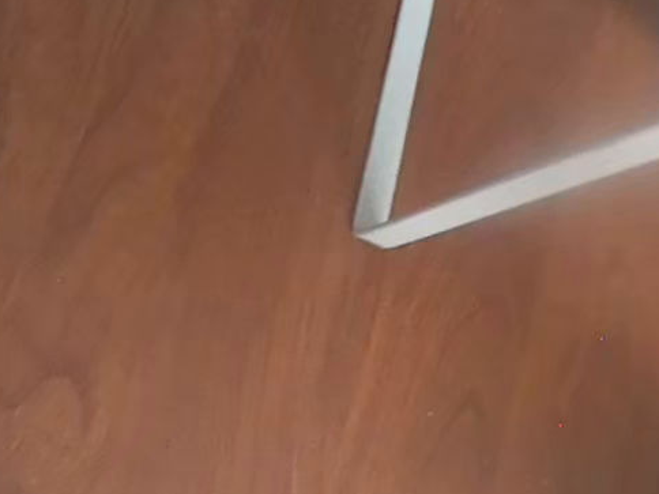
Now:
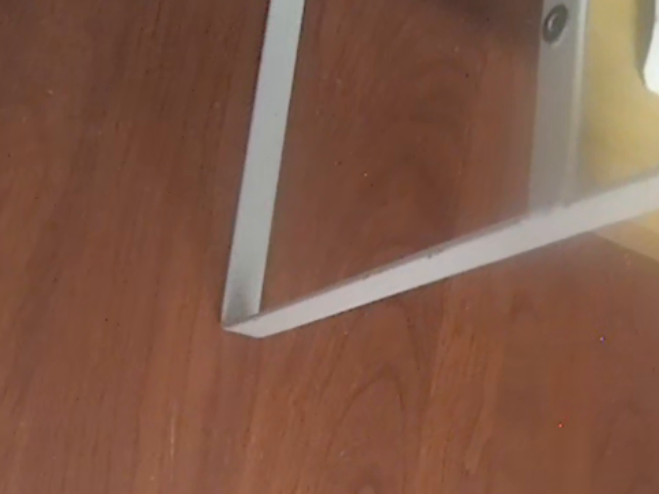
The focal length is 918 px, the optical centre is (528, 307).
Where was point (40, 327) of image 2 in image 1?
[198, 206]
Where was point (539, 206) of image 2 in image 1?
out of view
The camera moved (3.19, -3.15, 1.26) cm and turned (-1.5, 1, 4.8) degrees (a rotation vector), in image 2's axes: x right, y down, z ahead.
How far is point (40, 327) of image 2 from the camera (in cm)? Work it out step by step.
In image 1: (198, 206)
Lens distortion: small
Without the rotation = (198, 206) rotated by (1.5, -1, -4.8) degrees = (170, 210)
Disparity in x = 170 - 40 = 130 px
Pixels from centre = 170 - 528 = -358 px
Depth = (focal length · move right - pixels from centre · move ahead) / disparity = (918 · 3.19 - (-358) · 1.26) / 130 = (2928.42 - (-451.08)) / 130 = 3379.5 / 130 = 26.0 cm
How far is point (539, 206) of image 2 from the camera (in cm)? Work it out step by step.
In image 1: out of view, so can't triangulate
Depth by eye ≈ 17.8 cm
